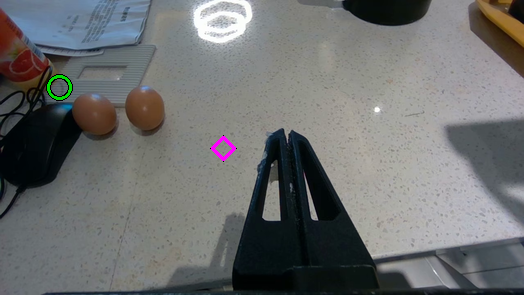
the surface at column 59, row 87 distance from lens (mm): 385
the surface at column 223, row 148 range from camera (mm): 309
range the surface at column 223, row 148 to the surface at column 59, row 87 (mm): 280
